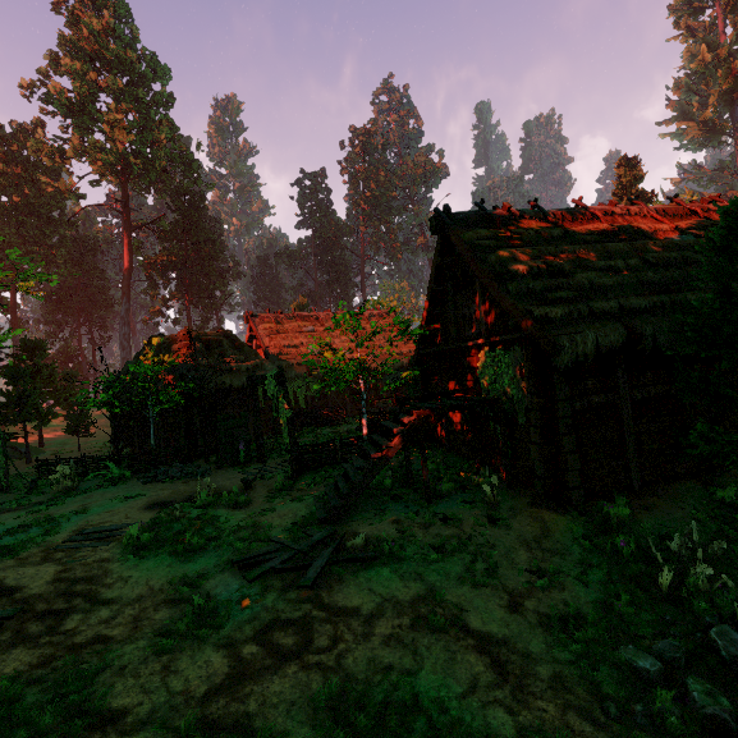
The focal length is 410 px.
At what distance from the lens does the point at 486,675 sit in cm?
519

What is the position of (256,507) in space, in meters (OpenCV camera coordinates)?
(-3.04, 3.71, 11.31)

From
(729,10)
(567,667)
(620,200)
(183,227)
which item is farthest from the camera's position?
(729,10)

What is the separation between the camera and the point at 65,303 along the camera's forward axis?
57.6 meters

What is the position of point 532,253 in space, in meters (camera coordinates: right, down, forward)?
(4.49, -3.19, 11.03)

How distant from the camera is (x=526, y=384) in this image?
29.8 feet

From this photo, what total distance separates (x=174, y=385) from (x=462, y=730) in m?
17.9

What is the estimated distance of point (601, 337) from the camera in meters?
8.74

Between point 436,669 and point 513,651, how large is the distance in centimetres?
111

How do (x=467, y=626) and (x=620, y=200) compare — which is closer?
(x=467, y=626)

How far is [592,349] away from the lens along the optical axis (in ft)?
28.5

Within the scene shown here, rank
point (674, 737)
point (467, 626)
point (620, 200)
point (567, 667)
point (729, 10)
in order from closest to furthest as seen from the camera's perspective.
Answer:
point (674, 737), point (567, 667), point (467, 626), point (620, 200), point (729, 10)

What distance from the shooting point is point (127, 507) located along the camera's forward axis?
41.4ft

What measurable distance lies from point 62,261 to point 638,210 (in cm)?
6145

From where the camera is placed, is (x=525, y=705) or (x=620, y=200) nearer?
(x=525, y=705)

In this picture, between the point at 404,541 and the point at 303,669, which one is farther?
the point at 404,541

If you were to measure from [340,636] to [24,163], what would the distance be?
70312mm

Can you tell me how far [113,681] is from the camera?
529 centimetres

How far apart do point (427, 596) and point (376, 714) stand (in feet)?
6.88

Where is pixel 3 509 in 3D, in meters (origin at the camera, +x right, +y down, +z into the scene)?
(-12.78, 4.87, 14.69)

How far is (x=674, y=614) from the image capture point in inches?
244

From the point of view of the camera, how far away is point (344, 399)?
1111 inches

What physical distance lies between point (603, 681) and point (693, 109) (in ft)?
294
